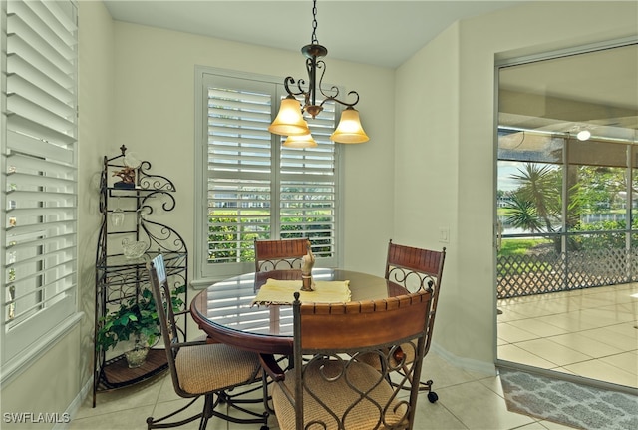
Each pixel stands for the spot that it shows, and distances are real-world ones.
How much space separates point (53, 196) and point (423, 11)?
2.76m

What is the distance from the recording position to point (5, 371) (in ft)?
4.20

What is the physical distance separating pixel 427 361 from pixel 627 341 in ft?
4.53

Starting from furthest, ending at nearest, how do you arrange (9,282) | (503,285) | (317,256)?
1. (317,256)
2. (503,285)
3. (9,282)

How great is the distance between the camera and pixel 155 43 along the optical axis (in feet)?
8.67

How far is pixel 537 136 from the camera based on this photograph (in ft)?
8.15

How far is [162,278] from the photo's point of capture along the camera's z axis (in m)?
1.70

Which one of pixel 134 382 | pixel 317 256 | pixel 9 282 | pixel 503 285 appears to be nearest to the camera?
pixel 9 282

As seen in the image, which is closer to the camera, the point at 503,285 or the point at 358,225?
the point at 503,285

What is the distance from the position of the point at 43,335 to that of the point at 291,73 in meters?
2.69

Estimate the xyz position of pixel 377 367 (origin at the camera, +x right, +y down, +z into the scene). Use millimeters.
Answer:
(321, 840, 1737)

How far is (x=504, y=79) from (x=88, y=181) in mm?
3178

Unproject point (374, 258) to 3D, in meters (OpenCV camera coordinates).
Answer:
(0.59, 0.47, 3.36)

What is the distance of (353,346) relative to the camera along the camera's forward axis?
104cm

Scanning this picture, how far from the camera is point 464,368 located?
8.26 ft

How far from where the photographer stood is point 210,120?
278 cm

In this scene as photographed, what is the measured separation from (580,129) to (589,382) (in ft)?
6.05

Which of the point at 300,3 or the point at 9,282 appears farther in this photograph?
the point at 300,3

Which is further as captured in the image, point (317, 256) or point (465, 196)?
point (317, 256)

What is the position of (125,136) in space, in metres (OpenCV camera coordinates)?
(-1.58, -0.64, 2.58)

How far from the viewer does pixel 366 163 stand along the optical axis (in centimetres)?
332

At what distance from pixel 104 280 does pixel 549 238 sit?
3.28 meters

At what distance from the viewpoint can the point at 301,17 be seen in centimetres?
250
